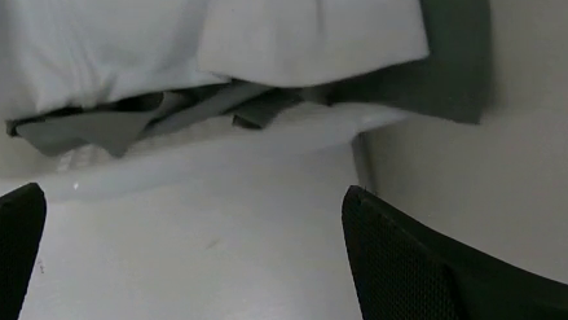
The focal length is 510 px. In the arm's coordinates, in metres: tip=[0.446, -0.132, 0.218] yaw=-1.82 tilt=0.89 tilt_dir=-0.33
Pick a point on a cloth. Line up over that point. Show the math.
Cloth: pixel (265, 35)
Spot straight below the gripper: (181, 170)
Error right in the picture ≈ 0.039 m
Error up in the picture ≈ 0.063 m
Picture right, in the arm's axes = (cos(yaw), sin(yaw)) = (cos(-1.82), sin(-1.82)) = (-0.247, -0.969)
Picture up, in the arm's axes = (-sin(yaw), cos(yaw)) = (0.969, -0.247)
Move = error right × picture right + error up × picture up = 0.039 × (-0.247, -0.969) + 0.063 × (0.969, -0.247) = (0.051, -0.053) m
Target = tip + move = (0.446, -0.132) + (0.051, -0.053) = (0.497, -0.185) m
Distance to move = √(0.051² + (-0.053)²) = 0.074 m
Lined up to begin with (within 0.02 m)? 0.074 ≥ 0.02, so no
